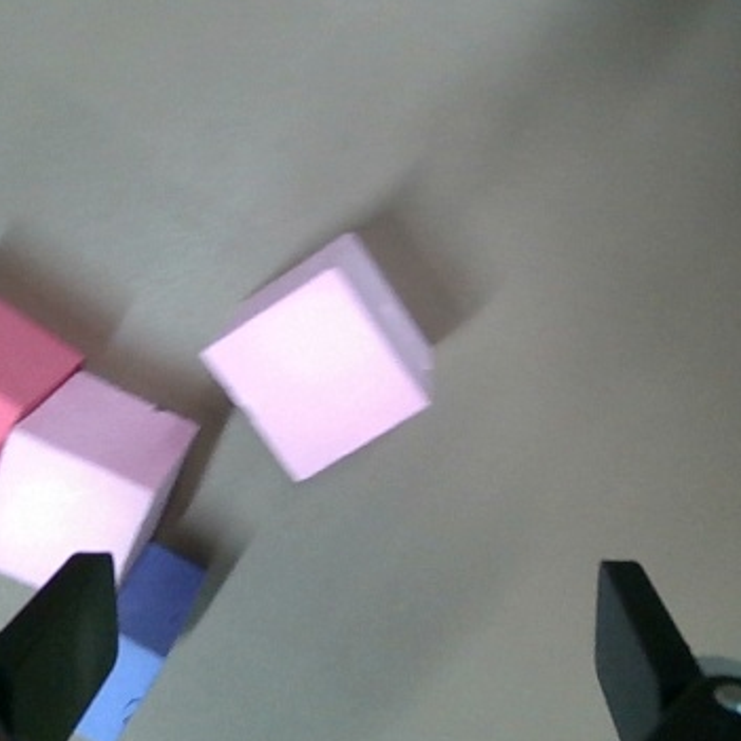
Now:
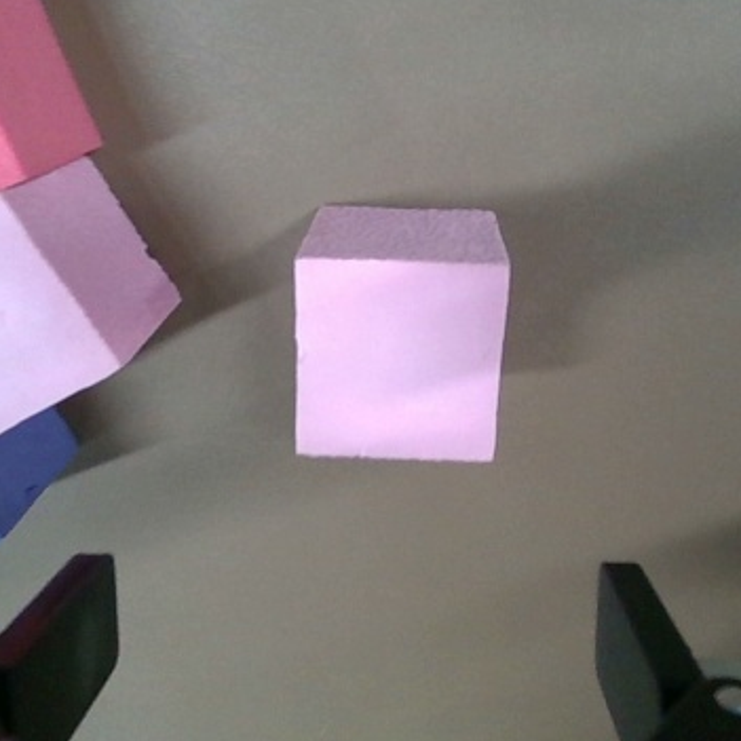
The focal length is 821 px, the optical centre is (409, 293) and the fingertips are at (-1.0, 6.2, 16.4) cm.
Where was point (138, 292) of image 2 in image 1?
[154, 439]
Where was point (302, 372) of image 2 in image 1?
[263, 422]
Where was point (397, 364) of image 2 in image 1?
[316, 377]
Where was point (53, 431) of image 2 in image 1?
[178, 570]
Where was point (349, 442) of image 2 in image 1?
[327, 449]
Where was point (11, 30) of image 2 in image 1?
out of view
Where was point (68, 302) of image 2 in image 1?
[94, 470]
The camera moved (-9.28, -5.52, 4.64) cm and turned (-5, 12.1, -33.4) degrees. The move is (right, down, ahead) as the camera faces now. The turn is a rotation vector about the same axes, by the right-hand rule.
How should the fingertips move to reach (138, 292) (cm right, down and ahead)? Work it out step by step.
In image 1: (154, 439)
Lens distortion: small
Corrected for the turn = (154, 439) rotated by (5, -12.1, 33.4) degrees = (-64, 149)
Shift in x = -64 - 138 = -202 px
Pixels from centre = -64 - 409 = -473 px
Depth = (focal length * move right - pixels from centre * move ahead) / shift = (821 * (-9.28) - (-473) * 4.64) / (-202) = (-7618.88 - (-2194.72)) / (-202) = -5424.16 / (-202) = 26.9 cm
Right of the camera = (x - centre x) * depth / focal length = (138 - 409) * 26.9 / 821 = -8.9 cm
Down from the camera = (y - centre y) * depth / focal length = (292 - 293) * 26.9 / 821 = 0.0 cm
Offset = (right, down, depth) - fingertips = (-8.9, 0.0, 26.9) - (-1.0, 6.2, 16.4) = (-7.9, -6.2, 10.5) cm
Between the fingers? no
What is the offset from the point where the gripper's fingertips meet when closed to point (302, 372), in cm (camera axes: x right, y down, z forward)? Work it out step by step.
In image 1: (263, 422)
Lens distortion: small
Corrected for the turn = (263, 422) rotated by (5, -12.1, 33.4) degrees = (55, 200)
Shift in x = 55 - 302 = -247 px
Pixels from centre = 55 - 409 = -354 px
Depth = (focal length * move right - pixels from centre * move ahead) / shift = (821 * (-9.28) - (-354) * 4.64) / (-247) = (-7618.88 - (-1642.56)) / (-247) = -5976.32 / (-247) = 24.2 cm
Right of the camera = (x - centre x) * depth / focal length = (302 - 409) * 24.2 / 821 = -3.2 cm
Down from the camera = (y - centre y) * depth / focal length = (372 - 293) * 24.2 / 821 = 2.3 cm
Offset = (right, down, depth) - fingertips = (-3.2, 2.3, 24.2) - (-1.0, 6.2, 16.4) = (-2.2, -3.9, 7.8) cm
Between the fingers? no
